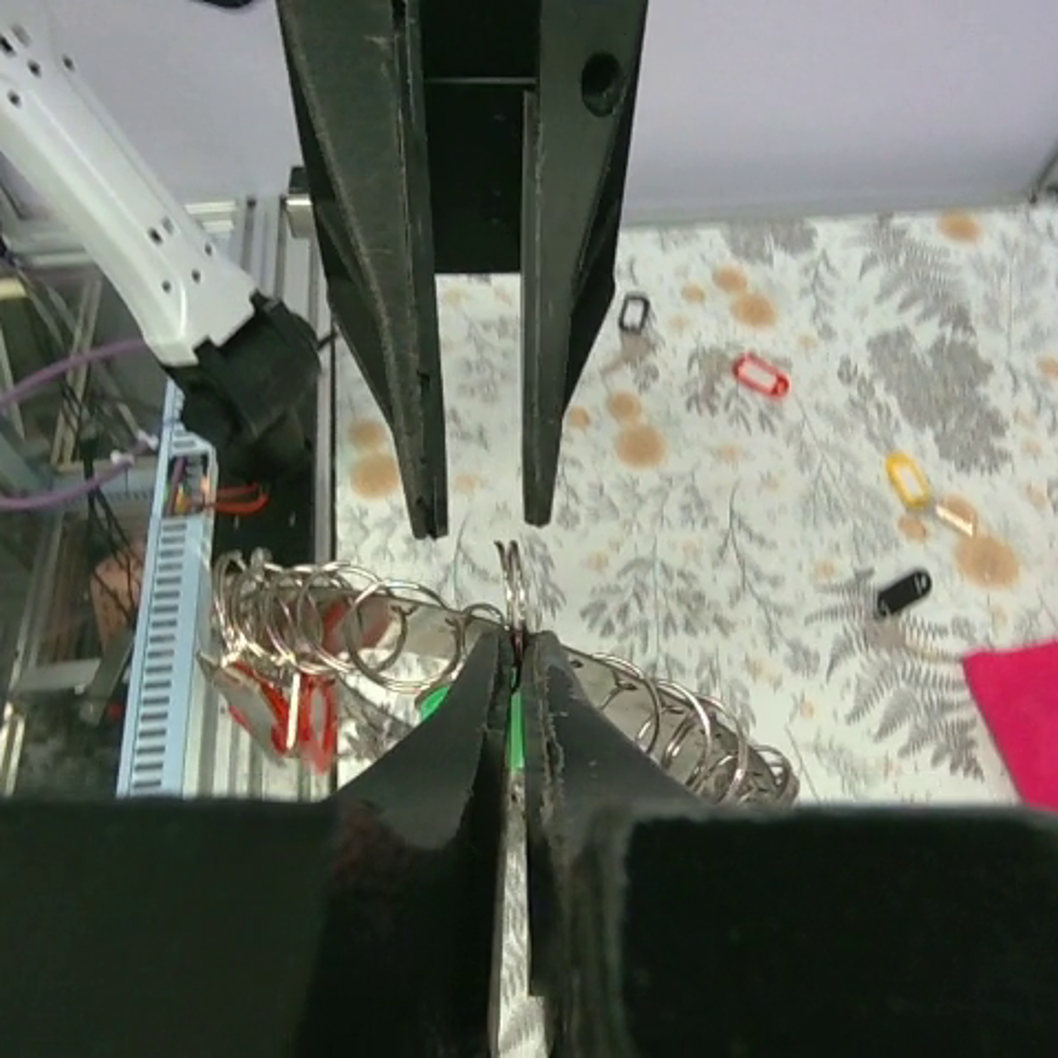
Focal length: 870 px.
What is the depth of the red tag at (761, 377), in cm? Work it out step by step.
Actual size ≈ 4.9 cm
Edge pixels: (735, 361), (786, 392)
Apparent size = √((786 − 735)² + (392 − 361)²) = 60 px
Distance = focal length × actual size / apparent size = 870 × 4.9 / 60 = 71.0 cm
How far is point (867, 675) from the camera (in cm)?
57.4
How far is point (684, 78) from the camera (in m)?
0.742
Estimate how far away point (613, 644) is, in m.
0.582
